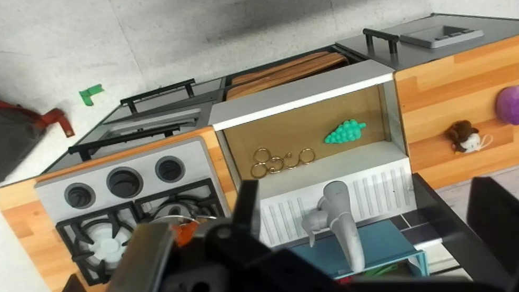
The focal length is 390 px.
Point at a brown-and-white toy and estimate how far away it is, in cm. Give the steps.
Location: (462, 136)
Endpoints: (456, 122), (472, 152)
Size in the image = √((472 - 456)² + (152 - 122)²) = 34 px
True size ≈ 6.0 cm
Depth = focal length · true size / size in the image = 390 · 6.0 / 34 = 68.8 cm
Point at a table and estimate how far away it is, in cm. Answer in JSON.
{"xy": [438, 89], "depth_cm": 67.5}
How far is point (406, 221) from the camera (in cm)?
71.8
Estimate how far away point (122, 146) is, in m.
0.757
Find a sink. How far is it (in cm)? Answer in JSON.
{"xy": [301, 93], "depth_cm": 74.6}
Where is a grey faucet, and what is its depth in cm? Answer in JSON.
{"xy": [337, 211], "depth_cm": 60.7}
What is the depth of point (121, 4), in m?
1.104
